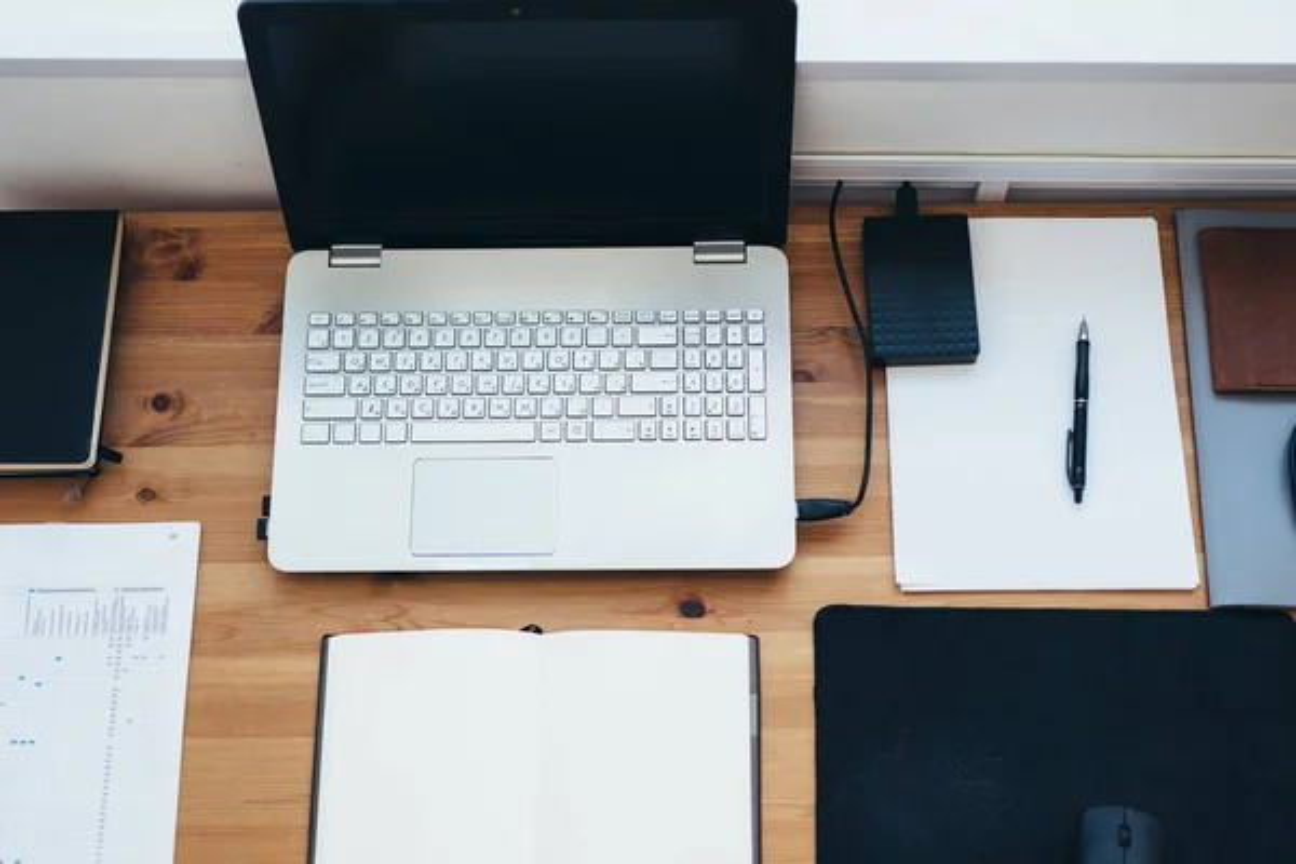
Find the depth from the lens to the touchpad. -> Roughly 4.8 ft
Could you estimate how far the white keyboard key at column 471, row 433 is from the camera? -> Roughly 4.8 ft
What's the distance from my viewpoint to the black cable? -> Roughly 4.9 ft
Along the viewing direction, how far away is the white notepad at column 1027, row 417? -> Roughly 4.9 ft
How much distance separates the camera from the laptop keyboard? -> Roughly 4.9 ft
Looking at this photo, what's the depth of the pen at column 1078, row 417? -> Roughly 4.8 ft
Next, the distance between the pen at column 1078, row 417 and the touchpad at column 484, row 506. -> Roughly 1.5 ft
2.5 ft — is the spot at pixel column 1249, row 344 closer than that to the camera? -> No
